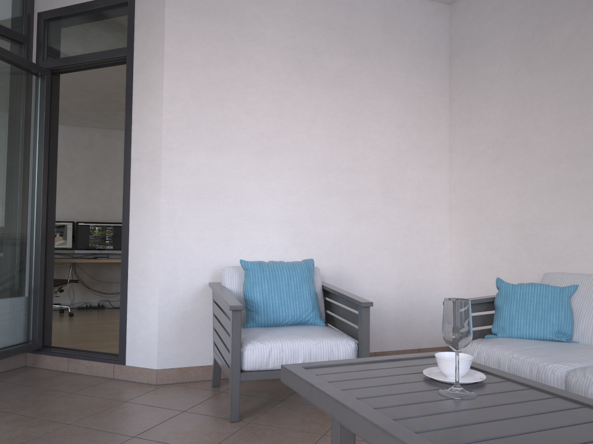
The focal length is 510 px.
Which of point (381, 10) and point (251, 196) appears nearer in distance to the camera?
point (251, 196)

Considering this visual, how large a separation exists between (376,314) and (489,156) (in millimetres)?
1441

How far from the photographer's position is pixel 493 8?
3781 millimetres

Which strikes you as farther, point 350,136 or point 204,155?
point 350,136

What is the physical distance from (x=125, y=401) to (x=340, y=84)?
8.50ft

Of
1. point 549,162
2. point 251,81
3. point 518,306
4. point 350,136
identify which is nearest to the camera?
point 518,306

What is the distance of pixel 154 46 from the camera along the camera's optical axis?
133 inches

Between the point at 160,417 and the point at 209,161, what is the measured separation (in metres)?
1.62

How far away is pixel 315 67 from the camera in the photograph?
3.76 meters

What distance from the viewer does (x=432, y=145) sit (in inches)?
163

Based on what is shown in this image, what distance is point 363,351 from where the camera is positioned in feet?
9.30

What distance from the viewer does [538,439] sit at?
1196 mm

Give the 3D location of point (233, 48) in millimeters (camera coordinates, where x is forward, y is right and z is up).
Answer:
(3527, -432, 1191)

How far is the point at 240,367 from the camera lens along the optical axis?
104 inches

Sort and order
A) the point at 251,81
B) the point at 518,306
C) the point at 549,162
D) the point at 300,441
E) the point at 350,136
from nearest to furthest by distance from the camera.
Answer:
1. the point at 300,441
2. the point at 518,306
3. the point at 549,162
4. the point at 251,81
5. the point at 350,136

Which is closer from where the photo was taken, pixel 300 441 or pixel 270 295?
pixel 300 441

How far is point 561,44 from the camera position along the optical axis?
3229 mm

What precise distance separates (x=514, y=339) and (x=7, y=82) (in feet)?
11.5

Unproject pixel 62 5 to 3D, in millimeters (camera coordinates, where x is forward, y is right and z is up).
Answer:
(3716, -1695, 1569)

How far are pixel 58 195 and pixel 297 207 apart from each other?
5.18 m

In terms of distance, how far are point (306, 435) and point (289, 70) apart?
2.44m

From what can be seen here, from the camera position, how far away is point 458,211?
13.4 feet

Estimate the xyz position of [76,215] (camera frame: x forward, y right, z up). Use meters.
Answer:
(7.57, -3.24, 0.10)
